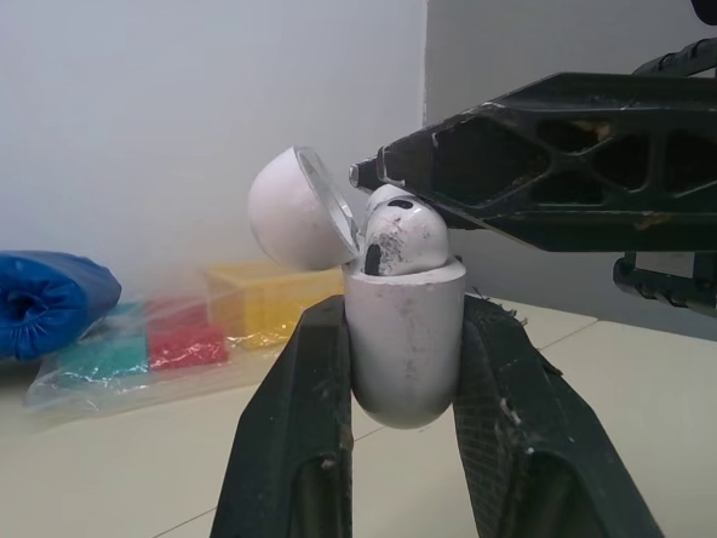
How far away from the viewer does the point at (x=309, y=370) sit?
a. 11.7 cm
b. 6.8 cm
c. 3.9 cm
b.
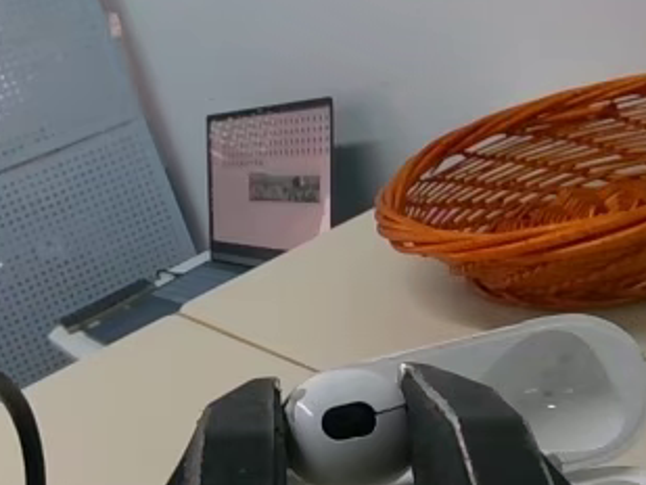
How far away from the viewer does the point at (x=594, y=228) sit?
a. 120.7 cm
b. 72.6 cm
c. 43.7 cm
c.
